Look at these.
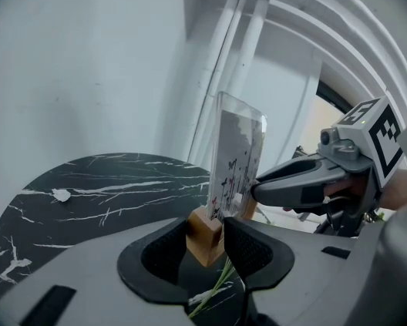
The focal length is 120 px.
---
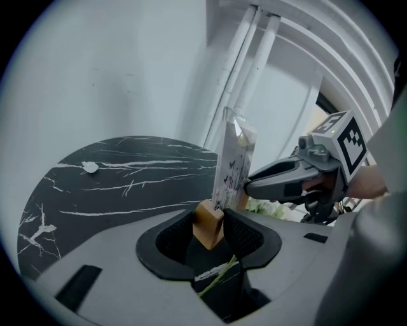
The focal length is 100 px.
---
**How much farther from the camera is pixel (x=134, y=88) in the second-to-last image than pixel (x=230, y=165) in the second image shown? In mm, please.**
391

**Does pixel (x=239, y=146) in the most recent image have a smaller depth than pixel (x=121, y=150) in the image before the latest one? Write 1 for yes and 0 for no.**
1

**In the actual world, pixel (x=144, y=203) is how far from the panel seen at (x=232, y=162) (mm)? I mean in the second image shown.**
204

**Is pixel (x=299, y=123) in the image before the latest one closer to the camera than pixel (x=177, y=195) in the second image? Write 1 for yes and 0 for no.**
0

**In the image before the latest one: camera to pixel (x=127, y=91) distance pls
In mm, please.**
448

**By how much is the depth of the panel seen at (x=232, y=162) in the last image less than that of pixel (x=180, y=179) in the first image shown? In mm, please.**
353

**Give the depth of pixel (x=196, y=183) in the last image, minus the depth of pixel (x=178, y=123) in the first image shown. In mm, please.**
-531

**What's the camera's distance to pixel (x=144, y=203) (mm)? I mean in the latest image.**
181

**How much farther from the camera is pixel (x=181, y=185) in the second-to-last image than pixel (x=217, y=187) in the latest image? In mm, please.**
312

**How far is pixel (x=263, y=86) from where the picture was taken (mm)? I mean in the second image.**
595

